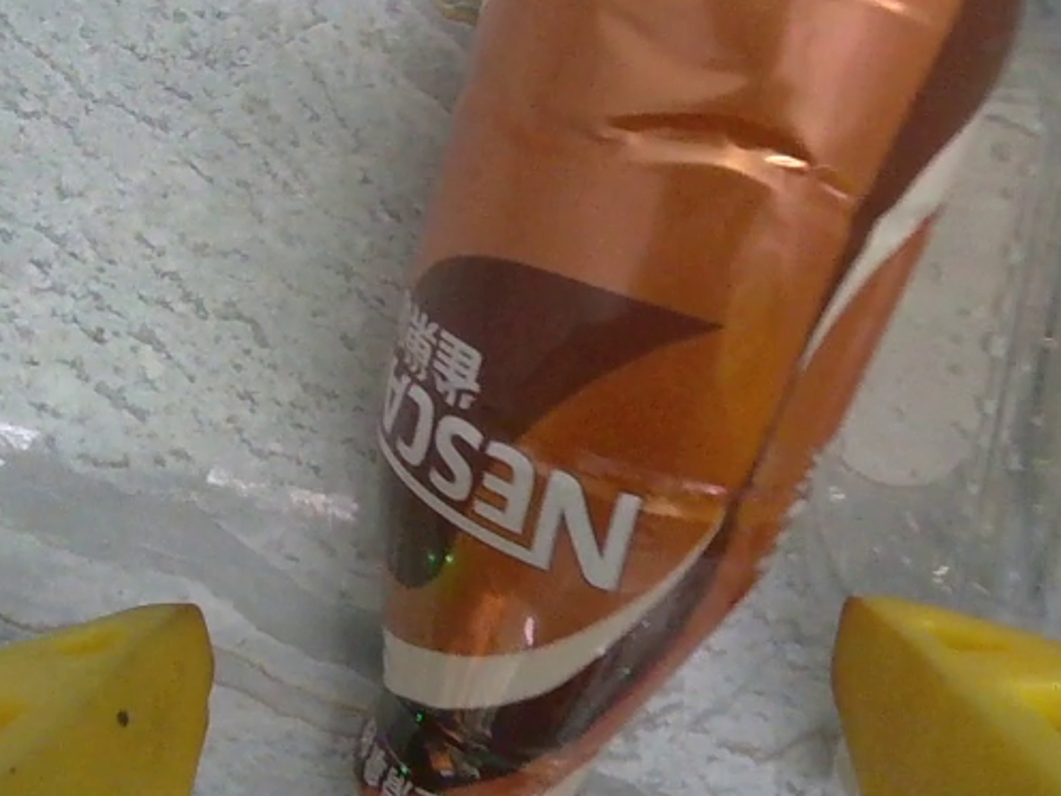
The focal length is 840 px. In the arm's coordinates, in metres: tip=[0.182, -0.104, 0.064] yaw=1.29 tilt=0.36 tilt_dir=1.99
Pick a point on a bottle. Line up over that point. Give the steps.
Bottle: pixel (745, 33)
Going straight down, the gripper lands at: (508, 629)
Gap right in the image ≈ 0.018 m
Gap up in the image ≈ 0.064 m
Image right, in the arm's axes = (cos(yaw), sin(yaw)) = (cos(1.29), sin(1.29)) = (0.277, 0.961)
Image up, in the arm's axes = (-sin(yaw), cos(yaw)) = (-0.961, 0.277)
Move = gap right × image right + gap up × image up = 0.018 × (0.277, 0.961) + 0.064 × (-0.961, 0.277) = (-0.057, 0.035) m
New position = tip + move = (0.182, -0.104) + (-0.057, 0.035) = (0.125, -0.069) m
Length of the move = √((-0.057)² + 0.035²) = 0.067 m
Already lined up (within 0.02 m)? 0.067 ≥ 0.02, so no
